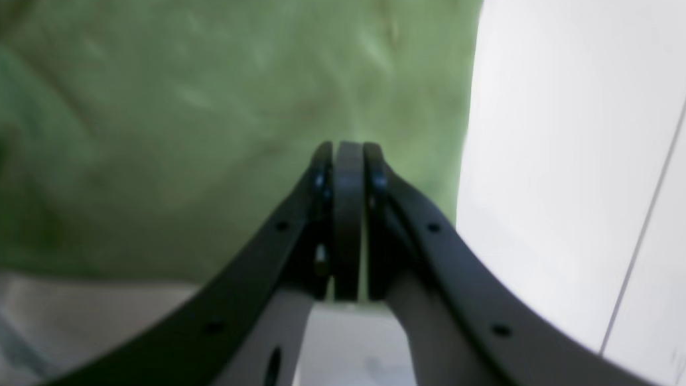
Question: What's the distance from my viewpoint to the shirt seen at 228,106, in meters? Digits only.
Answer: 0.170

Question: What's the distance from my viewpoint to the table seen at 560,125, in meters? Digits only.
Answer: 0.152

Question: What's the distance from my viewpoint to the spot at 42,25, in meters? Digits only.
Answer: 0.180

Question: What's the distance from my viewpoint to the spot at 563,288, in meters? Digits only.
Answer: 0.162

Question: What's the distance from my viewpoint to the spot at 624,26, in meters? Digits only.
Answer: 0.143

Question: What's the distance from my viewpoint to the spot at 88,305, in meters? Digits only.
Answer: 0.209

